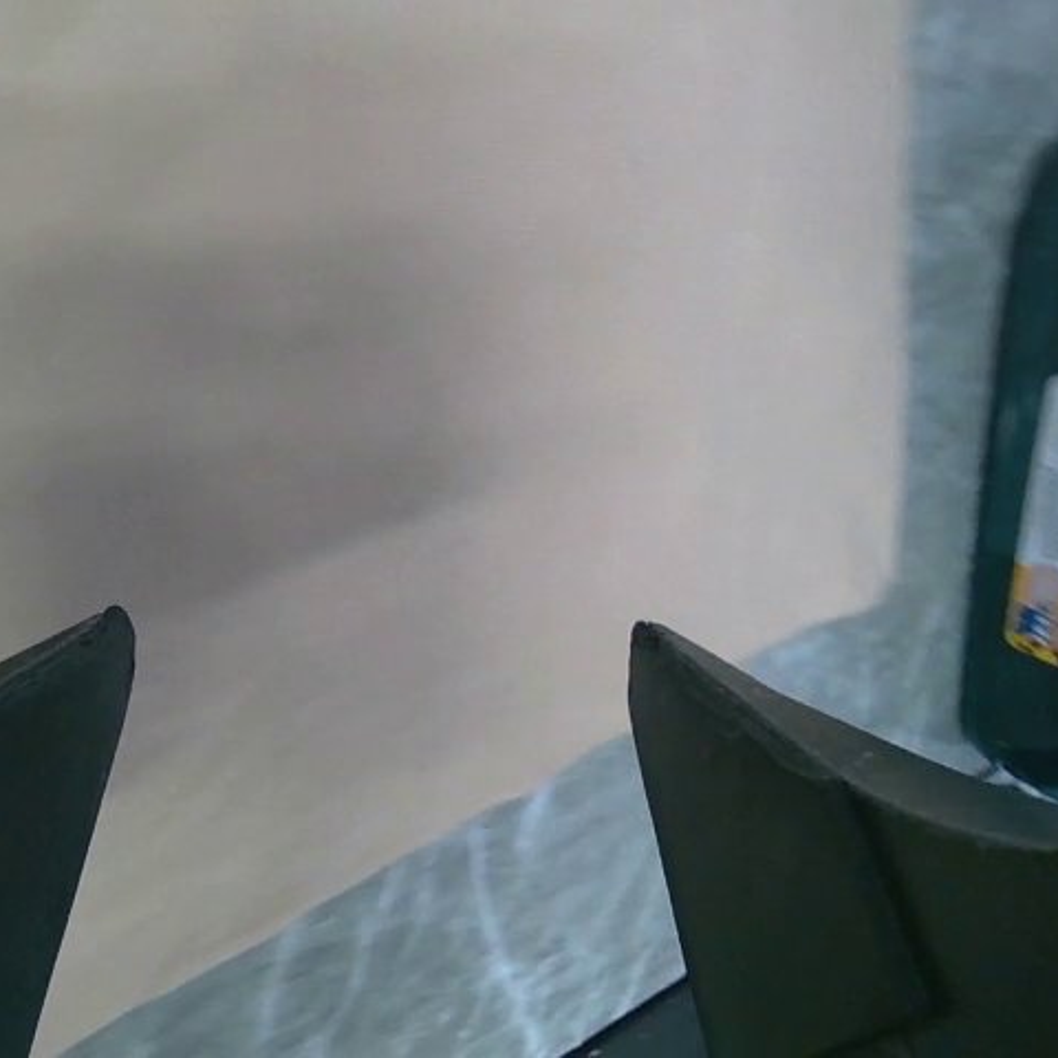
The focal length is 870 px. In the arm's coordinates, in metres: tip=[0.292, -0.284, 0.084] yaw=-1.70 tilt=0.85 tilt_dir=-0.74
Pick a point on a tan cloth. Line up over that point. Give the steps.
Tan cloth: at (397, 347)
Where the gripper would land: (228, 553)
Error right in the picture ≈ 0.045 m
Error up in the picture ≈ 0.049 m
Picture right, in the arm's axes = (cos(yaw), sin(yaw)) = (cos(-1.70), sin(-1.70)) = (-0.129, -0.992)
Picture up, in the arm's axes = (-sin(yaw), cos(yaw)) = (0.992, -0.129)
Move = error right × picture right + error up × picture up = 0.045 × (-0.129, -0.992) + 0.049 × (0.992, -0.129) = (0.043, -0.051) m
Goal = tip + move = (0.292, -0.284) + (0.043, -0.051) = (0.335, -0.335) m
Length of the move = √(0.043² + (-0.051)²) = 0.067 m
Lined up before the move (within 0.02 m)? 0.067 ≥ 0.02, so no
